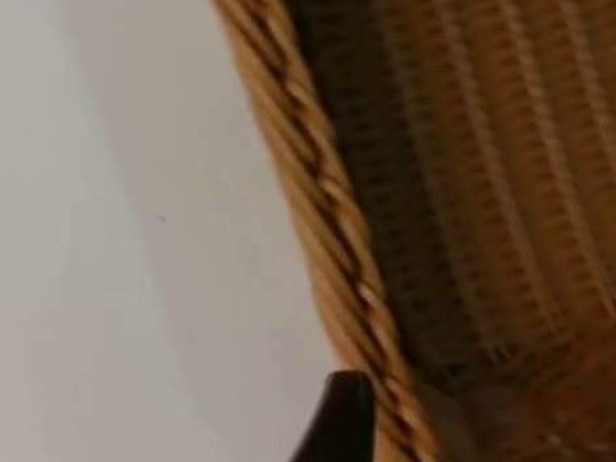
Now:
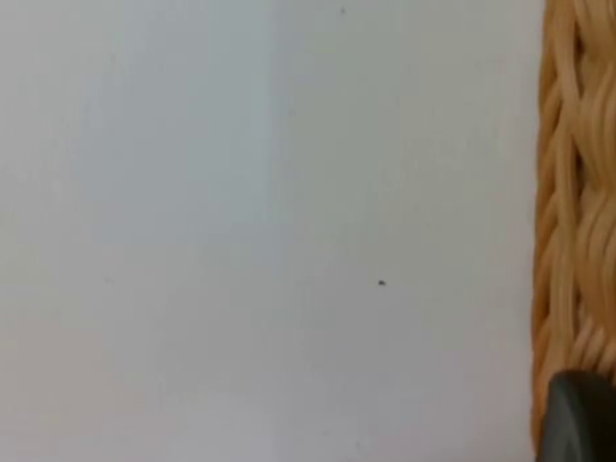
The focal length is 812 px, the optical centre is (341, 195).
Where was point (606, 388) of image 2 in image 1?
on the gripper
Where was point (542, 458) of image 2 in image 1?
on the gripper
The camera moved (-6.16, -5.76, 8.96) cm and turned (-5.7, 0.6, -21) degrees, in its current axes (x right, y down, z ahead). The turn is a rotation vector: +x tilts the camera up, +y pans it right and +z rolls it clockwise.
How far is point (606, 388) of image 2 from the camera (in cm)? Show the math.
In image 1: it moves with the camera, so can't triangulate
Depth ≈ 10.9 cm
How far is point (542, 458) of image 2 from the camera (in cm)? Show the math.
In image 1: it moves with the camera, so can't triangulate
Depth ≈ 12.1 cm
